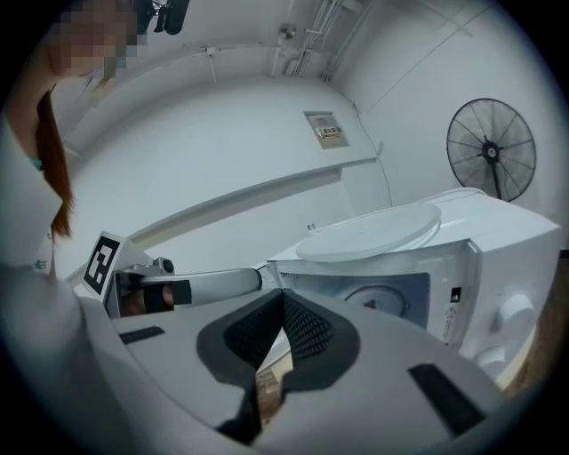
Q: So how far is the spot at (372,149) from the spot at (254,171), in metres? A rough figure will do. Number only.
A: 1.52
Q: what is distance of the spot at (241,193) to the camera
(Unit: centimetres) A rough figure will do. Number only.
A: 112
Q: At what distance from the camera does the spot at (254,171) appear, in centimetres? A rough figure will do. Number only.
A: 107
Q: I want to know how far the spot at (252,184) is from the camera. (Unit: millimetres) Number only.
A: 1060
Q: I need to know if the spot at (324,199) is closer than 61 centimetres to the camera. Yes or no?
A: No.
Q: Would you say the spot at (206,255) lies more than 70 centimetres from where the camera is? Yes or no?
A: Yes.
